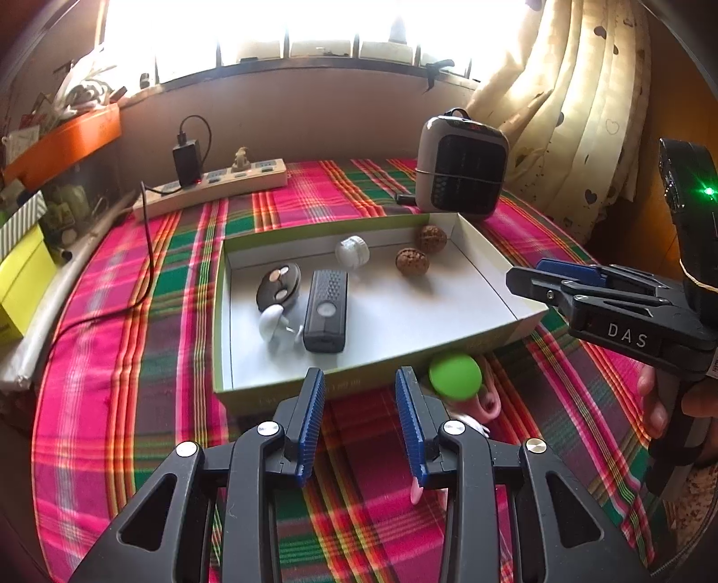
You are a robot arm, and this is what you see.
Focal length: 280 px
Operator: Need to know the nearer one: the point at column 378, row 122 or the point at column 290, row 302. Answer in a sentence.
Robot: Out of the point at column 378, row 122 and the point at column 290, row 302, closest to the camera is the point at column 290, row 302.
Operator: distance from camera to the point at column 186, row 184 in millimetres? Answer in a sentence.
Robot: The point at column 186, row 184 is at a depth of 329 millimetres.
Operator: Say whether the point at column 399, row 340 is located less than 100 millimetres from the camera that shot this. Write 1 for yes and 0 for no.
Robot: 0
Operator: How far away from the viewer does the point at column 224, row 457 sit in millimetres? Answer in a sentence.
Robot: The point at column 224, row 457 appears at a camera distance of 68 millimetres.
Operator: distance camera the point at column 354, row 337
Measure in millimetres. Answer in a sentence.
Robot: In camera coordinates, the point at column 354, row 337 has a depth of 194 millimetres.
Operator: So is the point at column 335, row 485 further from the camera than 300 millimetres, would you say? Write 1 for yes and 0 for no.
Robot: 0
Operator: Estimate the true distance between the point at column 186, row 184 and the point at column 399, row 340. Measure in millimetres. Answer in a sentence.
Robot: The distance of the point at column 186, row 184 from the point at column 399, row 340 is about 379 millimetres.
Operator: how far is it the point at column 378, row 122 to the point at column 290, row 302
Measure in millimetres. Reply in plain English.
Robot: Straight-line distance, the point at column 378, row 122 to the point at column 290, row 302: 495 millimetres.
